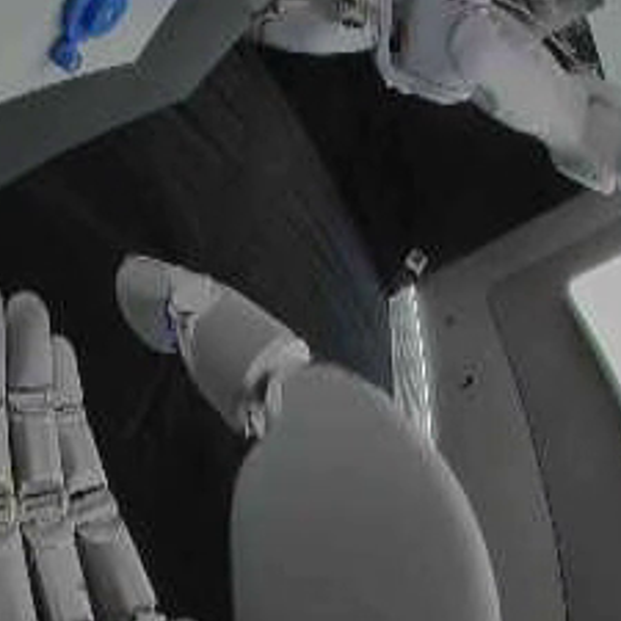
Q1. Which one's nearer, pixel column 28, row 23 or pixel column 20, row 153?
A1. pixel column 28, row 23

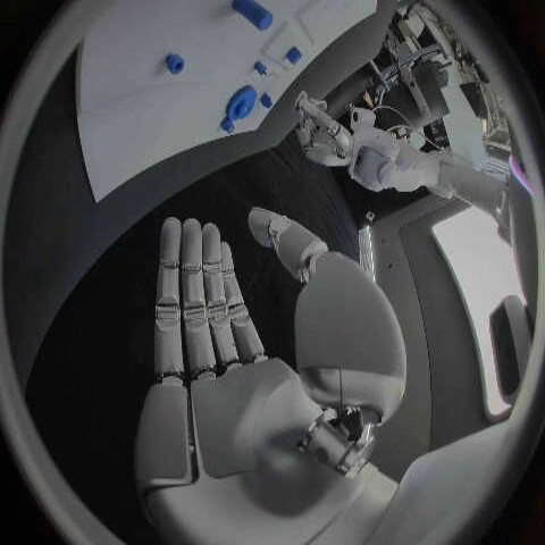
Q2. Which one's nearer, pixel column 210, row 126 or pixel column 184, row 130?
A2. pixel column 184, row 130

